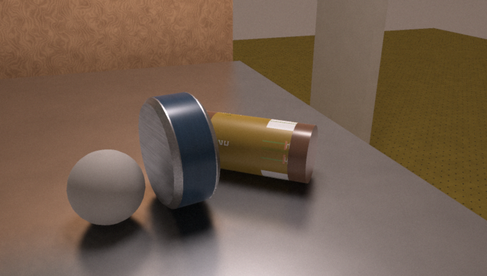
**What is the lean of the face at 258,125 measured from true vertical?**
Approx. 70 degrees

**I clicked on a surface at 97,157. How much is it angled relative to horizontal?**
Approx. 11 degrees

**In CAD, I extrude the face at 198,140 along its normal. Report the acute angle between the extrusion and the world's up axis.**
Approx. 60 degrees

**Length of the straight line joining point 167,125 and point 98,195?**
Approx. 64 mm

